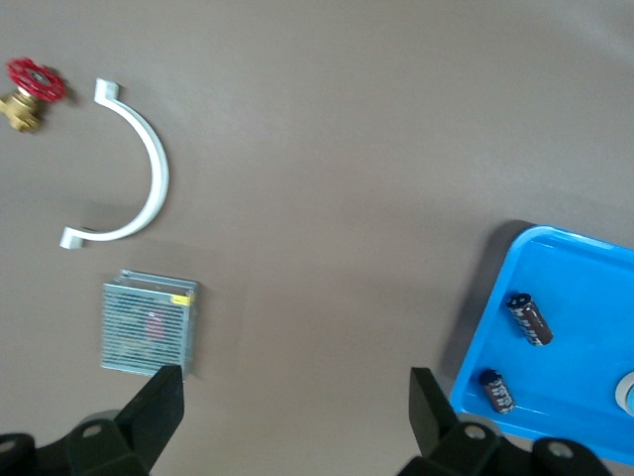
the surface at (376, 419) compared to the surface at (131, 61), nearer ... surface at (131, 61)
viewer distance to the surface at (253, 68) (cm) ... 42.5
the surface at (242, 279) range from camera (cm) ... 47.7
